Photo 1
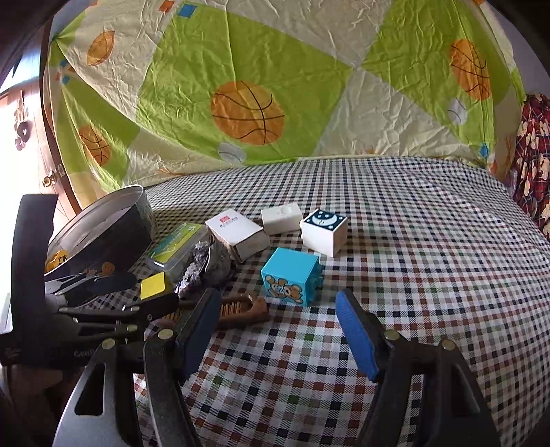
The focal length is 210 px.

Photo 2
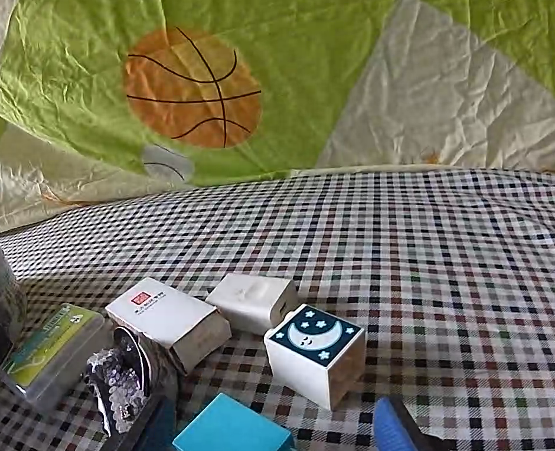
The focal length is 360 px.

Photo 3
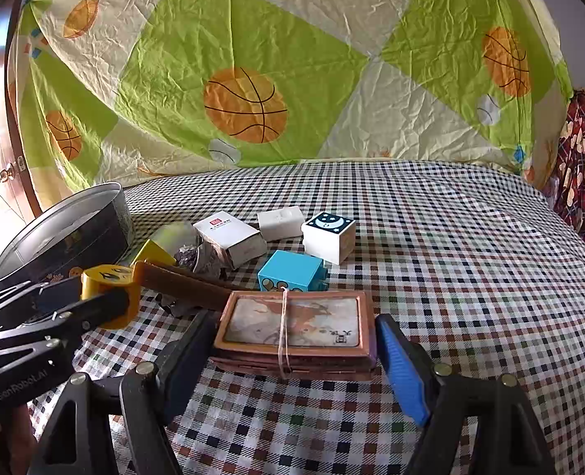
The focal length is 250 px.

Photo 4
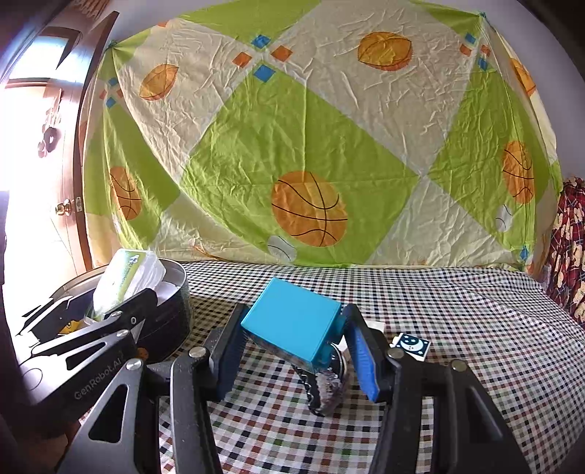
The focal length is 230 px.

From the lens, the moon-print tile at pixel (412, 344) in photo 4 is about 0.20 m away.
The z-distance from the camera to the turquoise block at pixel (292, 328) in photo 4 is 0.09 m.
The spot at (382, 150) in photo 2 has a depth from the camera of 0.41 m.
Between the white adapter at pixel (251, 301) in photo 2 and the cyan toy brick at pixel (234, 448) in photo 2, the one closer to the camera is the cyan toy brick.
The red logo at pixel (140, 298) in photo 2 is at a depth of 0.22 m.
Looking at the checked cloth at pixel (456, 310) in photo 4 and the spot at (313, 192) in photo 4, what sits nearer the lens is the checked cloth at pixel (456, 310) in photo 4.
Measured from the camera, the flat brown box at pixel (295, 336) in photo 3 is 0.10 m away.
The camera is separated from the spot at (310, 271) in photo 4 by 0.48 m.
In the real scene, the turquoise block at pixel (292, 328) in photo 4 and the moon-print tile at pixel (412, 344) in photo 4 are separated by 0.17 m, point to point.
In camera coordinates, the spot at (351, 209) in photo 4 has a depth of 0.43 m.
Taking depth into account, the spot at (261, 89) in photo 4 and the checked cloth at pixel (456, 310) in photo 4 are 0.55 m apart.
